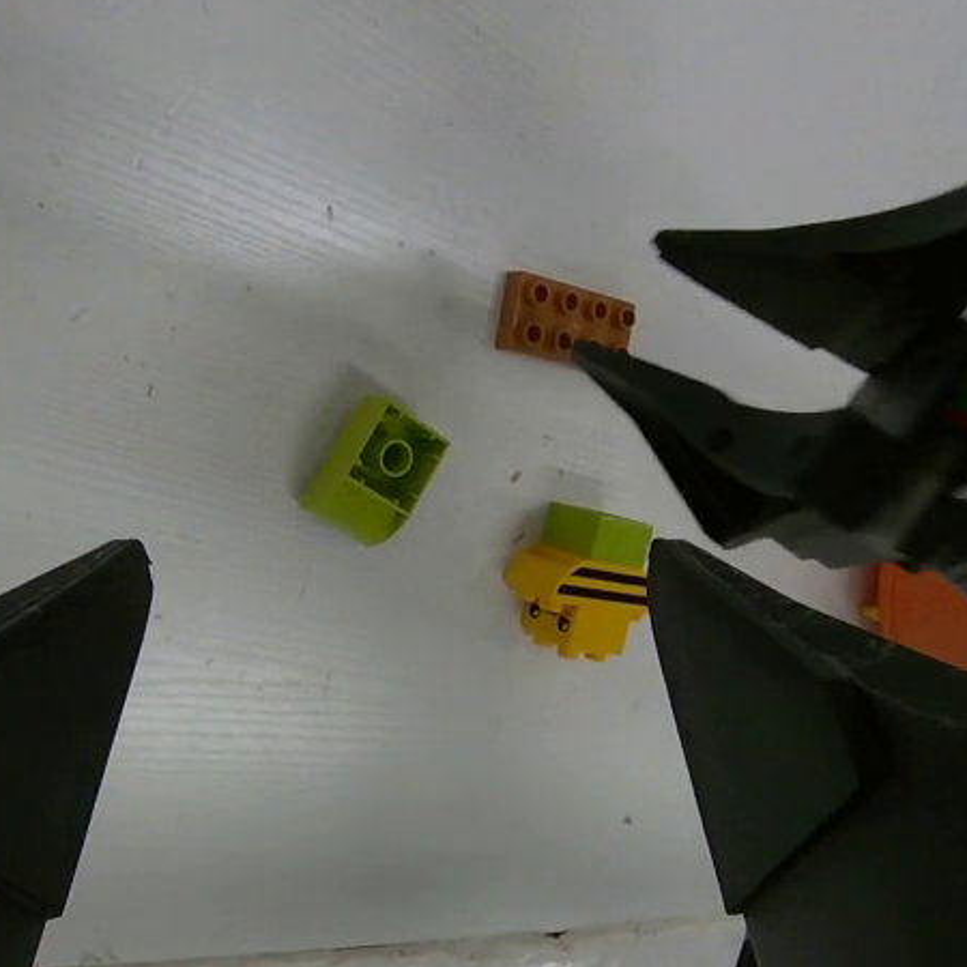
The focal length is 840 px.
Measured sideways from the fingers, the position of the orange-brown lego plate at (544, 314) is 5.5 centimetres to the right.
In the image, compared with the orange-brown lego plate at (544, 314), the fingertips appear lower.
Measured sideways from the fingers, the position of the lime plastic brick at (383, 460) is 0.9 centimetres to the left.
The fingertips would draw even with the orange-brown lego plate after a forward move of 18.1 centimetres.
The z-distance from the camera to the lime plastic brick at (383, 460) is 30.6 centimetres.
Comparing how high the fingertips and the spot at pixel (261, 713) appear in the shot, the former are higher.
